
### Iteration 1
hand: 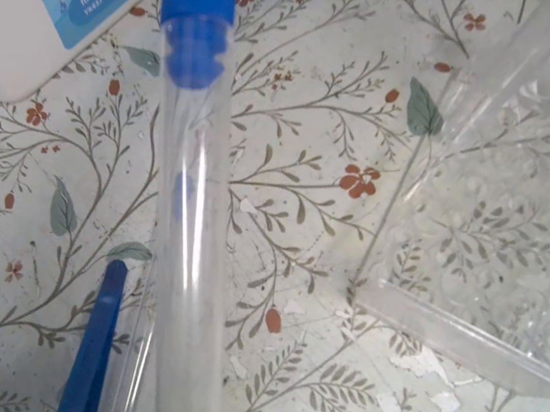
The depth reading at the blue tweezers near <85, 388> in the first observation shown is 16.3 cm.

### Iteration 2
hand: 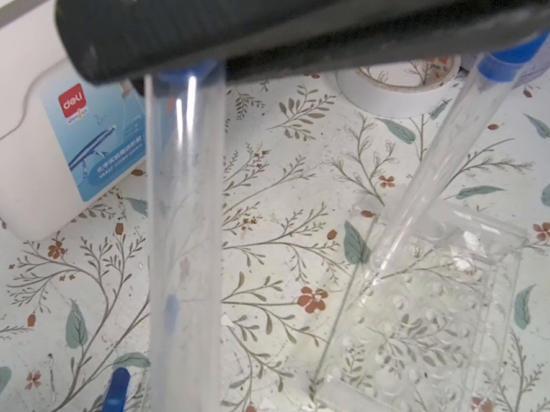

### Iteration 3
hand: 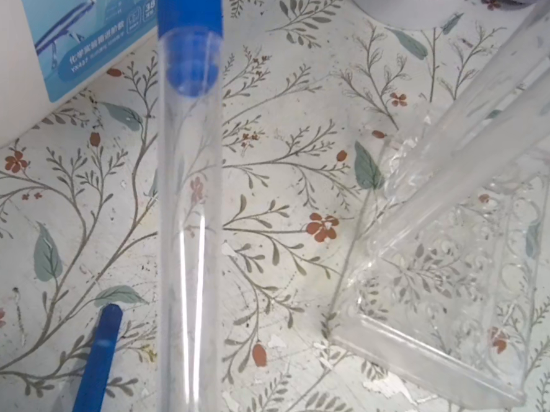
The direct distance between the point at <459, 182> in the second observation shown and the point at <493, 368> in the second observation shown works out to 12.9 cm.
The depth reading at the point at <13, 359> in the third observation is 17.5 cm.

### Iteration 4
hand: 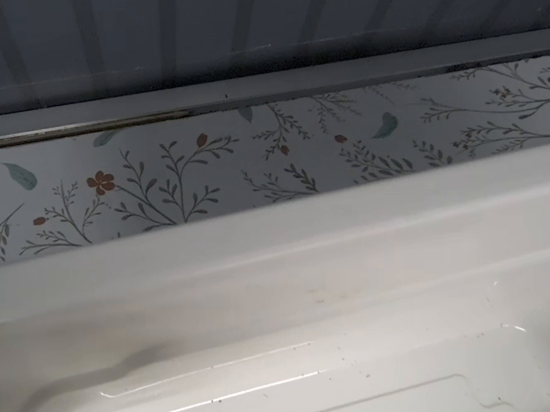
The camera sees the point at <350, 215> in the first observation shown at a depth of 21.9 cm.
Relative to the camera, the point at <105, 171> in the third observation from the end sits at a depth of 28.2 cm.

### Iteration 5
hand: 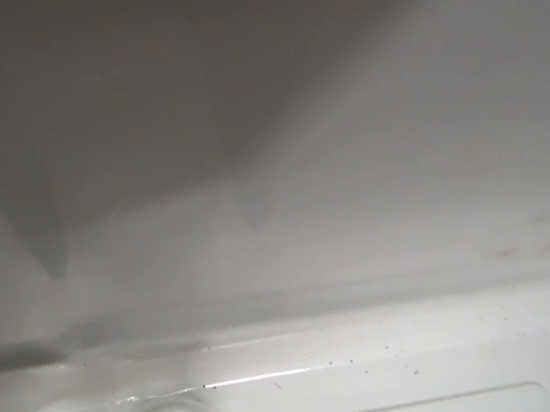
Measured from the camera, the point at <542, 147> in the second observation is 36.8 cm away.
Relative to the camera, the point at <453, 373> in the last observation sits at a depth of 20.1 cm.
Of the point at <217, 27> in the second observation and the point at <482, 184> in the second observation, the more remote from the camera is the point at <482, 184> in the second observation.
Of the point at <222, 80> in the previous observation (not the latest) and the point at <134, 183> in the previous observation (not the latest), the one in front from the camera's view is the point at <134, 183> in the previous observation (not the latest).
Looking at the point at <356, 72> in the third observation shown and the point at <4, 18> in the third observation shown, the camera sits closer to the point at <4, 18> in the third observation shown.
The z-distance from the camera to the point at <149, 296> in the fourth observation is 9.2 cm.
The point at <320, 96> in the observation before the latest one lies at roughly 34.7 cm from the camera.
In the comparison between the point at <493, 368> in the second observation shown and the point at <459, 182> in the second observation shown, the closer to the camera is the point at <493, 368> in the second observation shown.
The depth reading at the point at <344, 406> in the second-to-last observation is 24.9 cm.
